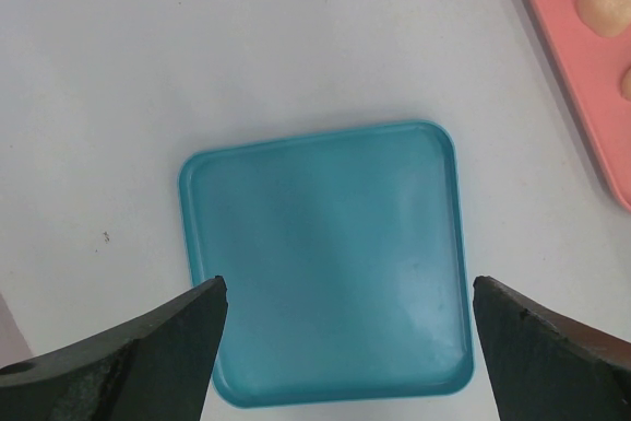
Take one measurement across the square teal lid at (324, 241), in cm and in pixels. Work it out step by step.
Physical span ~ 19.0 cm
Edge pixels: (312, 136), (342, 399)
Span in pixels = sqrt((342 - 312)**2 + (399 - 136)**2) = 265 px
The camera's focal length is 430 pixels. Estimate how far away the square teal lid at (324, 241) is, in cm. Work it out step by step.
Depth = focal length * physical span / span in pixels = 430 * 19.0 / 265 = 30.8 cm
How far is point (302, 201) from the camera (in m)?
0.294
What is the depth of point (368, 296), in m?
0.300
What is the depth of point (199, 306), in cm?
12.4
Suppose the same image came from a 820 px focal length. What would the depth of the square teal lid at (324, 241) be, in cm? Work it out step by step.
Depth = focal length * physical span / span in pixels = 820 * 19.0 / 265 = 58.8 cm
